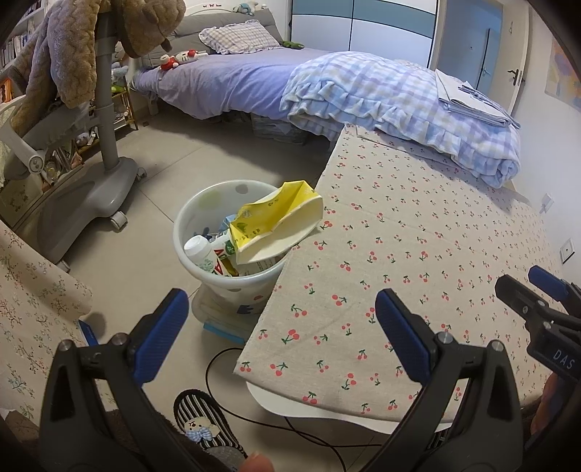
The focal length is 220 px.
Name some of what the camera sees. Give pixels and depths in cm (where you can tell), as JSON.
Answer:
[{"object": "black cable", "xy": [255, 420]}, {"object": "cherry cloth", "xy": [418, 261], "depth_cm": 26.6}, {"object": "yellow crumpled carton", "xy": [276, 221], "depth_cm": 28.8}, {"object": "white dotted trash bin", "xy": [204, 218], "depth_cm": 37.1}, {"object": "striped slipper", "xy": [204, 422]}, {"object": "grey wheeled chair", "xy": [91, 181], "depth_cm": 69.1}]

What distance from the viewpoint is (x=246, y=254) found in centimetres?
27.8

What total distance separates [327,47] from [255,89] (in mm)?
2076

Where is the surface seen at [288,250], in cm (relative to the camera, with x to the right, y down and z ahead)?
(0.8, 2.7, 28.5)

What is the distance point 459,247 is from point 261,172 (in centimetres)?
75.5

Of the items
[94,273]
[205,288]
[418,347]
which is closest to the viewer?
[418,347]

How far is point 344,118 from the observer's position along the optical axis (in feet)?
1.730

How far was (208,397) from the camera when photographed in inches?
14.31

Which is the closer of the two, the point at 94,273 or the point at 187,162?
the point at 94,273

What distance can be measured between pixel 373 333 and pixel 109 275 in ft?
2.428

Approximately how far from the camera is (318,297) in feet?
0.769

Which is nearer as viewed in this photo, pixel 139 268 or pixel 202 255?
pixel 202 255

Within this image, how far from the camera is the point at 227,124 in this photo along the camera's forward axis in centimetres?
117.8

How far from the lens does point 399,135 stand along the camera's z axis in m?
0.458

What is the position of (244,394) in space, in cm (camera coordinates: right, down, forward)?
(-8.3, 36.8, 39.3)

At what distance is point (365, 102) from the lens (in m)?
0.478

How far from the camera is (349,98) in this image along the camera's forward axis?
0.494 metres

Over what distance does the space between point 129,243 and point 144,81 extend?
3.770ft
